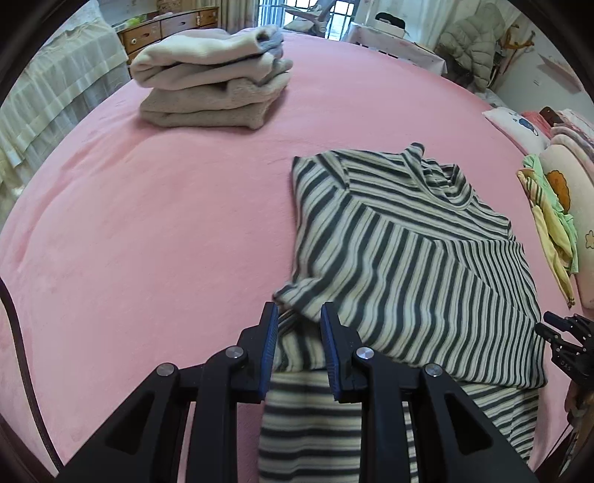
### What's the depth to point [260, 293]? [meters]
About 0.184 m.

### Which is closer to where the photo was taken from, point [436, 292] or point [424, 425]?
point [424, 425]

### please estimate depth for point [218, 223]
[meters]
0.209 m or so.

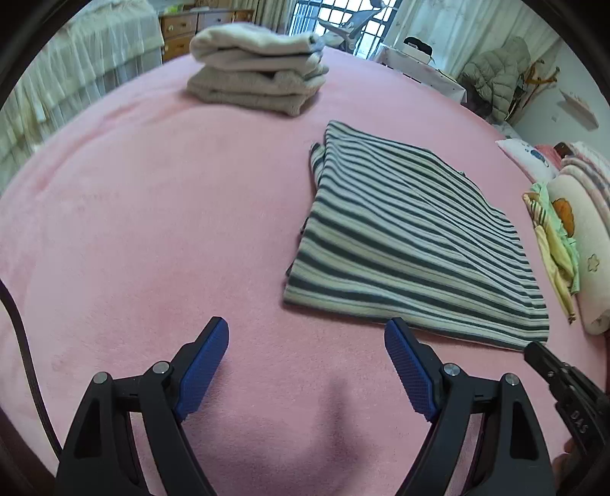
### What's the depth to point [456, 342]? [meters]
About 0.197 m.

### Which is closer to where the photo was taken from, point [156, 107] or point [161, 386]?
point [161, 386]

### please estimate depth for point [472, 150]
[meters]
0.544 m or so.

